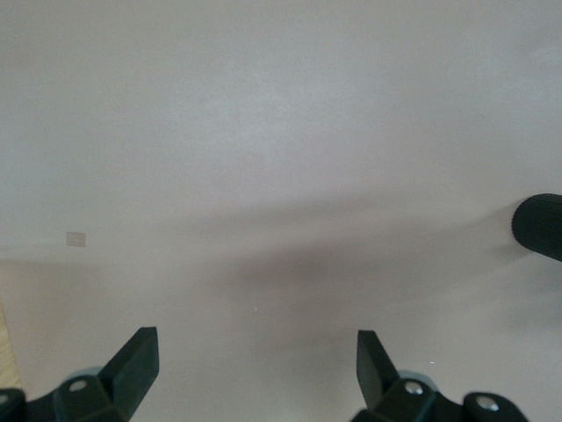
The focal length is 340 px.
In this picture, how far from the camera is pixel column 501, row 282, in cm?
56.4 cm
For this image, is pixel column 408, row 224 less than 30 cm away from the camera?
no
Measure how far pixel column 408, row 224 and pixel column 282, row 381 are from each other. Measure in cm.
33.7 cm
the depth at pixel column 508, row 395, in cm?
59.8 cm
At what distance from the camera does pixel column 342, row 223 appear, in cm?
53.7 cm
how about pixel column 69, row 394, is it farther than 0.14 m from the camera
no
